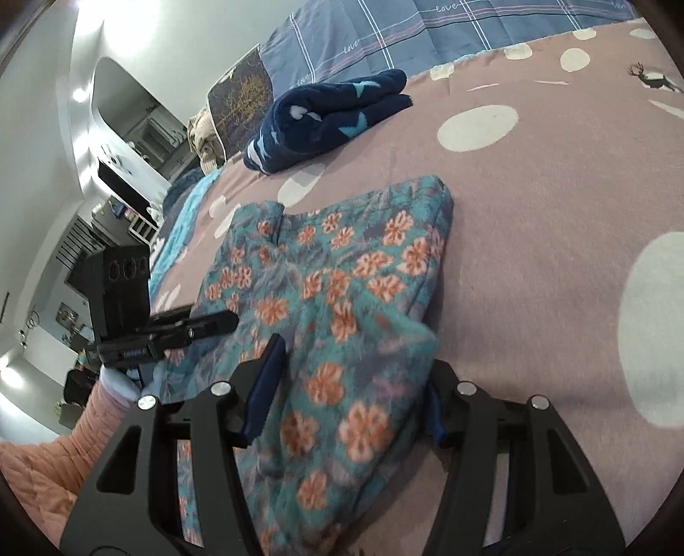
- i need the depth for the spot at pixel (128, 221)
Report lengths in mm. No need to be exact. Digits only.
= 3265
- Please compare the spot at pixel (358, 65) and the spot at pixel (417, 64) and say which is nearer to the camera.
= spot at pixel (417, 64)
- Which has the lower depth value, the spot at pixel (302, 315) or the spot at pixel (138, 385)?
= spot at pixel (302, 315)
